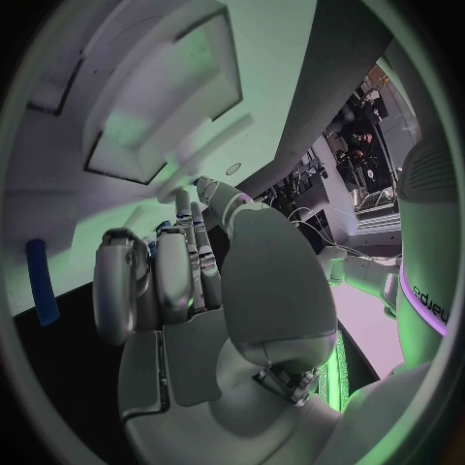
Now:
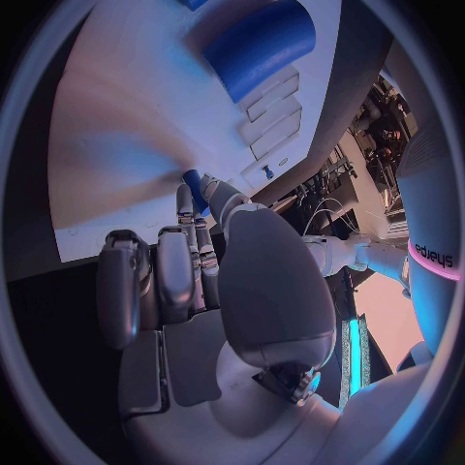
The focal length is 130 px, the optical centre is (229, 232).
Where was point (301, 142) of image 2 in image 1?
[265, 138]
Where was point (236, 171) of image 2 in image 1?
[143, 197]
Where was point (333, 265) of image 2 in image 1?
hidden
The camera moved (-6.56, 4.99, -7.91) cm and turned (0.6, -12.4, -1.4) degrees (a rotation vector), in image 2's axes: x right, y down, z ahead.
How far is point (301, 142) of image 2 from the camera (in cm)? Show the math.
In image 1: (265, 138)
Lens distortion: too large to triangulate
Estimated depth ~ 20.7 cm
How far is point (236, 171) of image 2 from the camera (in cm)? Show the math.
In image 1: (143, 197)
Lens distortion: too large to triangulate
Estimated depth ~ 19.7 cm
